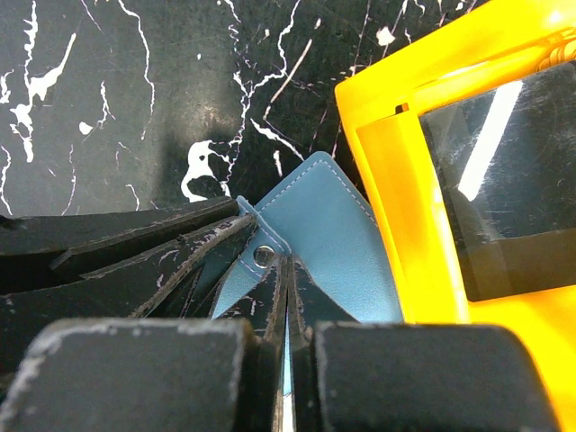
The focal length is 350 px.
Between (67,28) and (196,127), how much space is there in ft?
0.21

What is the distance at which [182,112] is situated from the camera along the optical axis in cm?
14.4

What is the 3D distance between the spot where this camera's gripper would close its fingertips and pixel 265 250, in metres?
0.01

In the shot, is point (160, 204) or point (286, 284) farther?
point (160, 204)

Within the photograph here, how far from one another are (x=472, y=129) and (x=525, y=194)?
32 millimetres

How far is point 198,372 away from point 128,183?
0.14 m

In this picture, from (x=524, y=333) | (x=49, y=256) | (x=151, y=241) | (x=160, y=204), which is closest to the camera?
(x=49, y=256)

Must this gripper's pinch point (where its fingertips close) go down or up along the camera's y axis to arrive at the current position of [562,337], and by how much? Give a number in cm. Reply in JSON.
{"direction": "down", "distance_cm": 2.2}

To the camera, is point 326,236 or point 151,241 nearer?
point 151,241

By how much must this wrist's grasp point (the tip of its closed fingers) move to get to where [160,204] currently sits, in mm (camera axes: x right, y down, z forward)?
(-57, -26, 8)

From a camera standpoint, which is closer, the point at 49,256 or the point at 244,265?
the point at 49,256

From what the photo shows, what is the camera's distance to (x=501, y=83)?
0.390ft

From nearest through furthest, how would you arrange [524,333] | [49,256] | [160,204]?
[49,256] → [524,333] → [160,204]

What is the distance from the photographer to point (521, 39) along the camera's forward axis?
0.277ft

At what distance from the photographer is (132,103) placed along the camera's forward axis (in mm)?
145

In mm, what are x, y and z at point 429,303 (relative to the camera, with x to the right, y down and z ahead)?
(46, 28, 117)

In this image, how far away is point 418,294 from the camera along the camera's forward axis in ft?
0.39

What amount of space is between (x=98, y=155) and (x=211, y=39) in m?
0.07

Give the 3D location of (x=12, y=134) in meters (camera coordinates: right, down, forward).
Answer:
(-0.124, -0.038, 0.154)

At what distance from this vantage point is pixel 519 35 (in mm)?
84

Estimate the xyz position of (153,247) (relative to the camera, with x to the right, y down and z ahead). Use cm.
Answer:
(-4.3, 0.9, 11.0)

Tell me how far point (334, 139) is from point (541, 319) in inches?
4.15

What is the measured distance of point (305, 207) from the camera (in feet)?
0.47

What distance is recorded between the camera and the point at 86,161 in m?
0.15

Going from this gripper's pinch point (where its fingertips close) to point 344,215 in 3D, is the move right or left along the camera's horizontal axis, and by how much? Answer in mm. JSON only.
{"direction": "right", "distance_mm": 22}

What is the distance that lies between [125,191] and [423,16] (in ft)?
0.46

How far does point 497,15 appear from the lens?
84 millimetres
